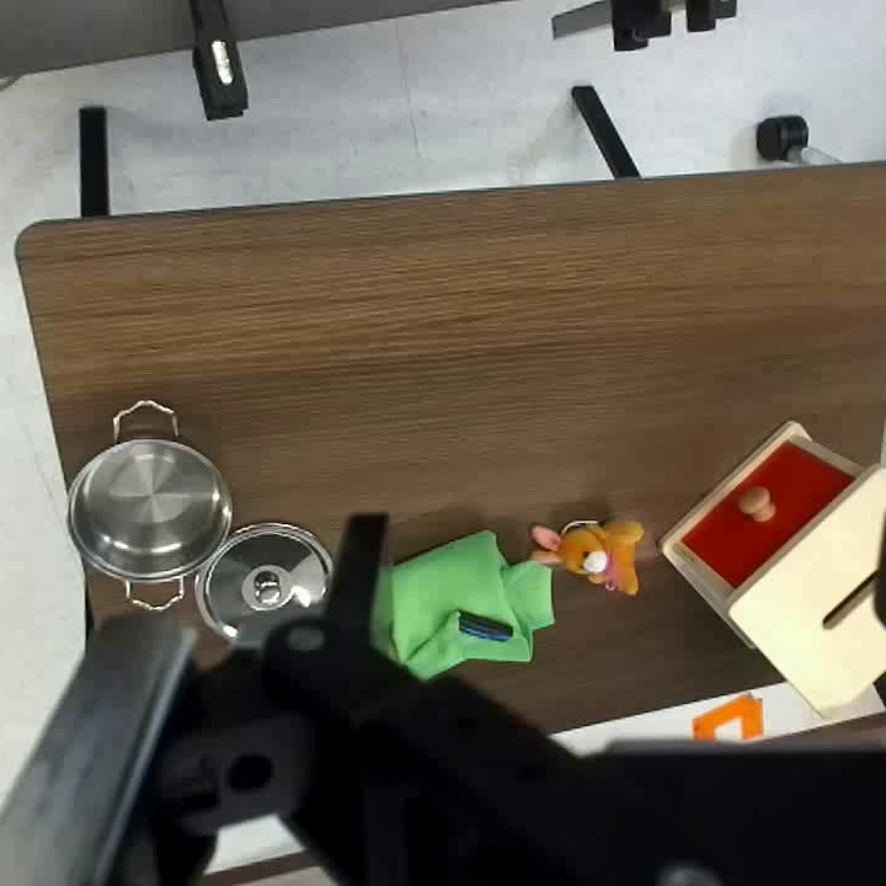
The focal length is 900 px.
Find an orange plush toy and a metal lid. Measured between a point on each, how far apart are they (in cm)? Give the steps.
Orange plush toy: pixel (593, 549), depth ≈ 67.8 cm
Metal lid: pixel (266, 574), depth ≈ 64.2 cm
Difference across the image ≈ 23.7 cm
Depth difference = 67.8 − 64.2 = 3.6 cm
Straight-line distance = √(difference across the image² + depth difference²) = √(23.7² + 3.6²) = 24.0 cm
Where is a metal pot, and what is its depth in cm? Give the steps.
Location: (145, 496)
Opposite edges: (89, 462), (214, 551)
Size in the image = √((214 − 89)² + (551 − 462)²) = 153 px
Real size ≈ 10.0 cm
Distance = focal length × real size ÷ size in the image = 900 × 10.0 ÷ 153 = 58.8 cm
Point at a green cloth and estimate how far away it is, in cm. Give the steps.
Location: (457, 580)
Opposite edges: (451, 542), (471, 659)
Size in the image = √((471 − 451)² + (659 − 542)²) = 119 px
Real size ≈ 8.9 cm
Distance = focal length × real size ÷ size in the image = 900 × 8.9 ÷ 119 = 67.3 cm
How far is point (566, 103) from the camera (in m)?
1.303
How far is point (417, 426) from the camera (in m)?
0.640
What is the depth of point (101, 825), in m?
0.079
